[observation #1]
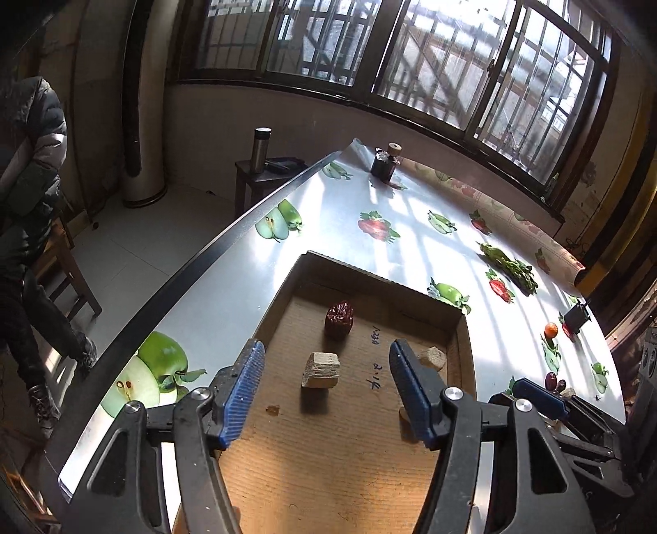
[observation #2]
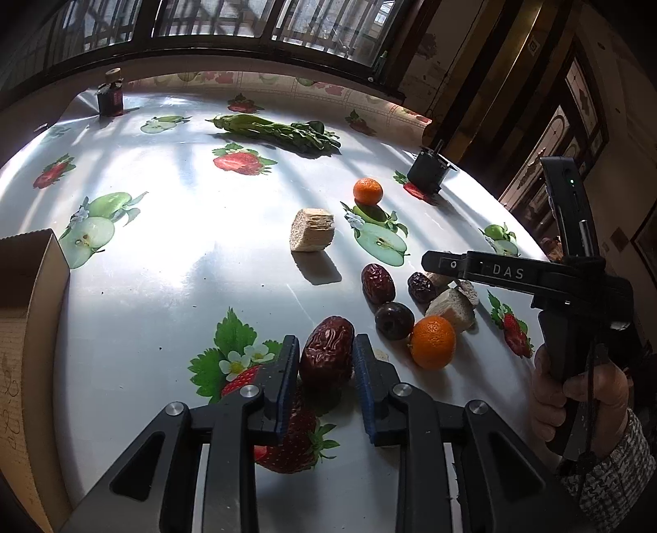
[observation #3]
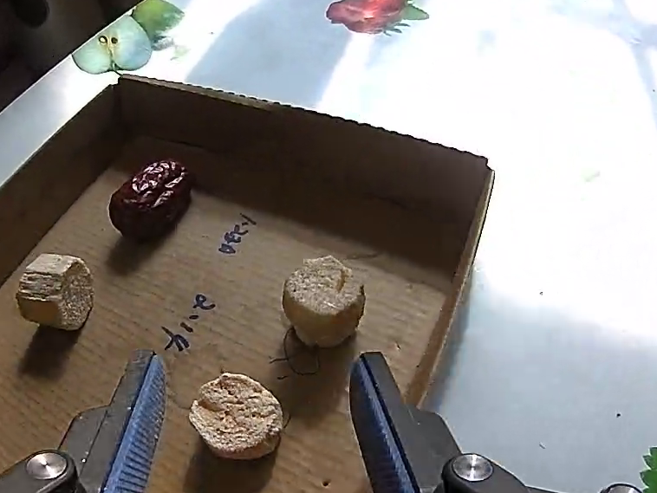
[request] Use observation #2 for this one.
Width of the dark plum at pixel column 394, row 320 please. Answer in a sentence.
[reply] The span of the dark plum at pixel column 394, row 320 from edge to edge is 26 millimeters.
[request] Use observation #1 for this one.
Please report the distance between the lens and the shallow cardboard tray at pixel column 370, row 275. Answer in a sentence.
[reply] The shallow cardboard tray at pixel column 370, row 275 appears at a camera distance of 265 millimeters.
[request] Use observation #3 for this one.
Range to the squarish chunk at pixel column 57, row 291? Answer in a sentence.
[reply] The distance from the camera to the squarish chunk at pixel column 57, row 291 is 195 millimeters.
